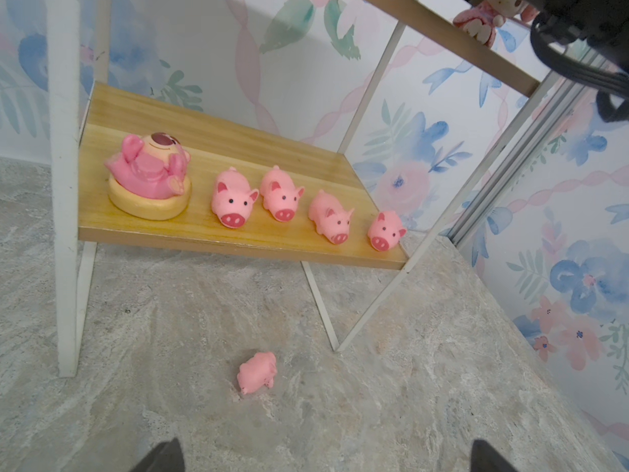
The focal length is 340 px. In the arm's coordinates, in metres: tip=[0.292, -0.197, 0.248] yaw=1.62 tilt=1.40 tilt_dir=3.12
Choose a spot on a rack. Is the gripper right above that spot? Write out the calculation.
Rack: pixel (66, 161)
Where the gripper would land: below the image
Gap right in the image ≈ -0.134 m
Gap up in the image ≈ 0.124 m
Image right, in the arm's axes = (cos(yaw), sin(yaw)) = (cos(1.62), sin(1.62)) = (-0.049, 0.999)
Image up, in the arm's axes = (-sin(yaw), cos(yaw)) = (-0.999, -0.049)
Move = gap right × image right + gap up × image up = -0.134 × (-0.049, 0.999) + 0.124 × (-0.999, -0.049) = (-0.117, -0.140) m
New position = tip + move = (0.292, -0.197) + (-0.117, -0.140) = (0.175, -0.337) m
Distance to move = √((-0.117)² + (-0.140)²) = 0.182 m
Lined up (within 0.02 m)? 0.182 ≥ 0.02, so no
